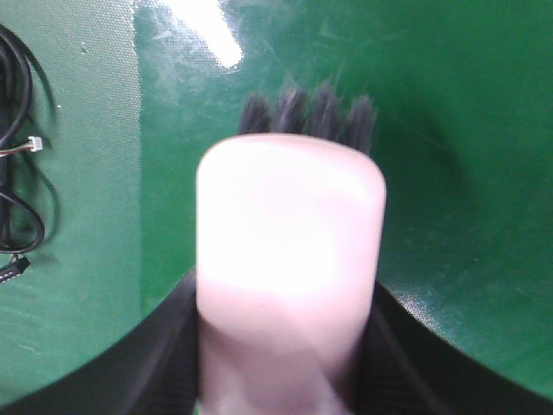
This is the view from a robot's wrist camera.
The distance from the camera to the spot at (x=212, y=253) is 9.3 centimeters.
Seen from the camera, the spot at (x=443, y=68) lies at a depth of 17.1 centimeters.
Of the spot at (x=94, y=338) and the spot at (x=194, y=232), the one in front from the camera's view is the spot at (x=194, y=232).
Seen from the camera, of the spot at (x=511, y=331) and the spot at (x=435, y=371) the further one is the spot at (x=511, y=331).
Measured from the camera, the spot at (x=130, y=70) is 18.9 centimeters away.
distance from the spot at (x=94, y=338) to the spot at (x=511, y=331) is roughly 22.3 centimeters
